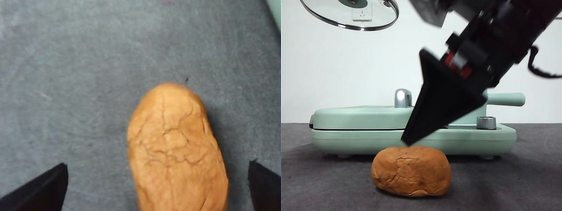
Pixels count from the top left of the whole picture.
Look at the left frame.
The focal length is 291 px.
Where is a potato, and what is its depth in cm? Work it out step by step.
Position in the image: (177, 167)
Opposite edges: (132, 177), (222, 158)
Span in pixels = sqrt((222 - 132)^2 + (177 - 158)^2) = 92 px
Physical span: about 4.7 cm
Distance = focal length * physical span / span in pixels = 291 * 4.7 / 92 = 14.9 cm
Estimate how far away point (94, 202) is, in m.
0.183
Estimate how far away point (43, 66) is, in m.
0.216
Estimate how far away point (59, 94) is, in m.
0.208
